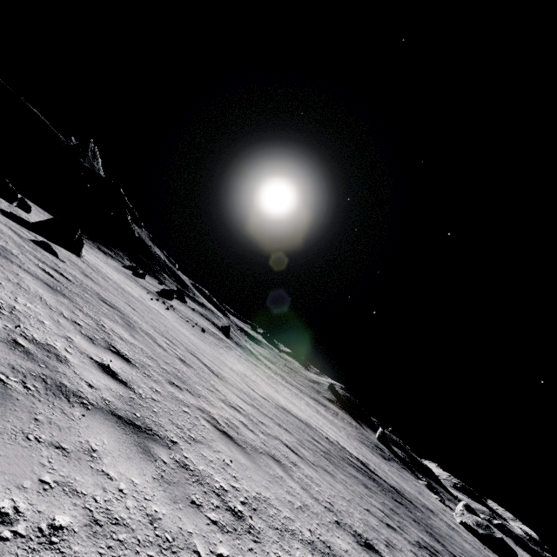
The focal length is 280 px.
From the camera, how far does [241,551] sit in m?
2.37

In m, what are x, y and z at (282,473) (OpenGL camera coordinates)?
(0.08, -3.81, -5.45)

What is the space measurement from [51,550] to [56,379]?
1734 millimetres

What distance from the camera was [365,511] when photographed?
771cm

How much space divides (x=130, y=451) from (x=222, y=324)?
5524cm

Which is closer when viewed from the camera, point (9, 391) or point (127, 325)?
point (9, 391)

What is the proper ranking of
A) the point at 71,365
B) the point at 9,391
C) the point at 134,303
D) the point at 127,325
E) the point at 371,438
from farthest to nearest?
1. the point at 371,438
2. the point at 134,303
3. the point at 127,325
4. the point at 71,365
5. the point at 9,391

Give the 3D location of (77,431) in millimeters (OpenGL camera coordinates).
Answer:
(-1609, -1225, -2234)

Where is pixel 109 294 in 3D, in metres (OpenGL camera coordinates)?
(-6.06, -0.58, -9.98)

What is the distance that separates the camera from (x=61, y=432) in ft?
6.84

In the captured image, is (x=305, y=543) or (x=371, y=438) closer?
(x=305, y=543)

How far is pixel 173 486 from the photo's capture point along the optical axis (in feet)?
8.22

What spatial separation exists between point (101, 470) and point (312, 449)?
10562 mm

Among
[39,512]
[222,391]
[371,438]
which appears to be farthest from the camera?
[371,438]

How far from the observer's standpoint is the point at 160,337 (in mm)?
9578

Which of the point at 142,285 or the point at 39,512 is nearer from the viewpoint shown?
the point at 39,512

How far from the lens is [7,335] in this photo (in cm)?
275

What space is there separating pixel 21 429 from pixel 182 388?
13.4 feet

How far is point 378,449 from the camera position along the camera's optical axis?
166ft

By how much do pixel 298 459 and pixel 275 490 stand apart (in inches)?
149

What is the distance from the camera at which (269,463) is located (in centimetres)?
540

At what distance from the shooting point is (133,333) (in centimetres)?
705

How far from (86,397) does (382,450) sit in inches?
2540
